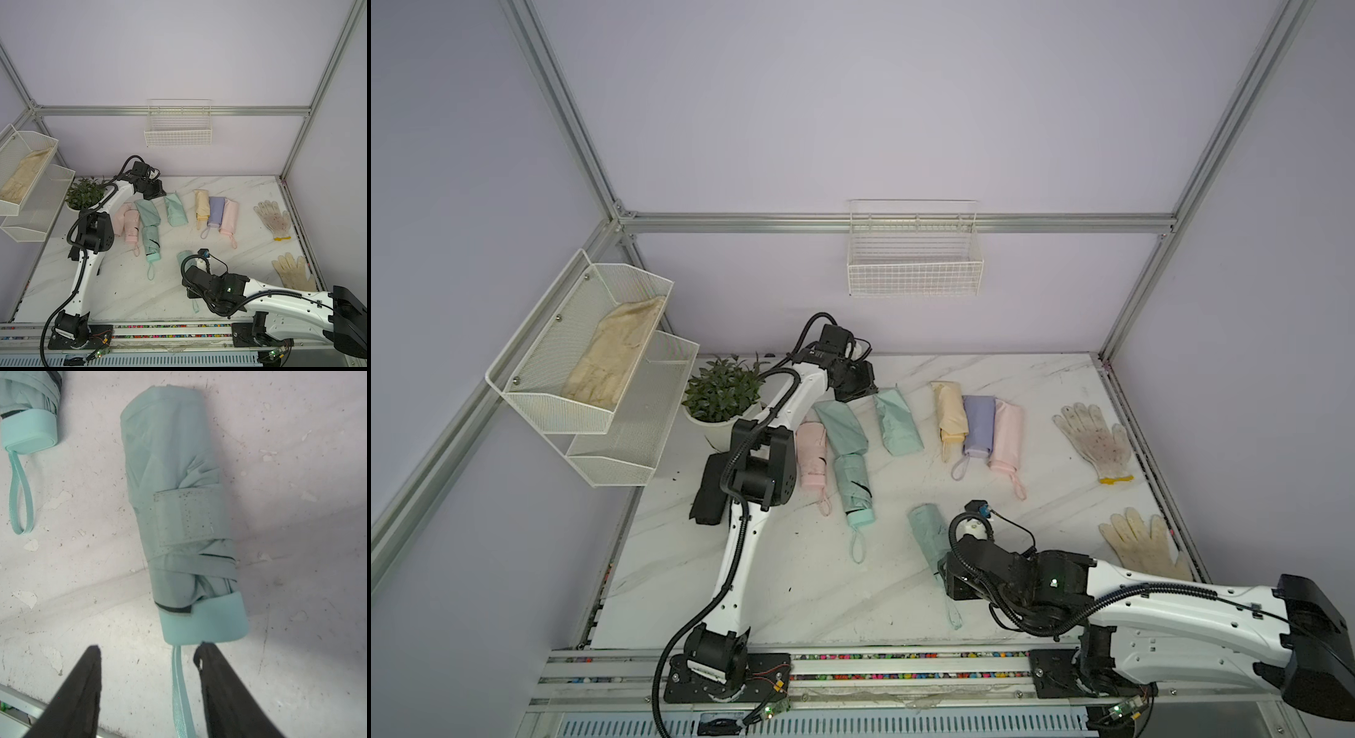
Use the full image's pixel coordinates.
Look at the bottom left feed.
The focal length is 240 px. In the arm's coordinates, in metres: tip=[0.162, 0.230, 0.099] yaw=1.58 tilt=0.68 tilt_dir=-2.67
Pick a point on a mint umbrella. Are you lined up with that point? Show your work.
Mint umbrella: at (181, 506)
Spot straight below the gripper: (179, 626)
Offset right in the picture ≈ 0.003 m
Offset up in the picture ≈ 0.068 m
Picture right, in the arm's axes = (cos(yaw), sin(yaw)) = (cos(1.58), sin(1.58)) = (-0.009, 1.000)
Picture up, in the arm's axes = (-sin(yaw), cos(yaw)) = (-1.000, -0.009)
Move = offset right * picture right + offset up * picture up = 0.003 * (-0.009, 1.000) + 0.068 * (-1.000, -0.009) = (-0.068, 0.002) m
Target = tip + move = (0.162, 0.230) + (-0.068, 0.002) = (0.094, 0.232) m
Length of the move = sqrt((-0.068)^2 + 0.002^2) = 0.068 m
Lined up (within 0.02 m)? 0.068 >= 0.02, so no
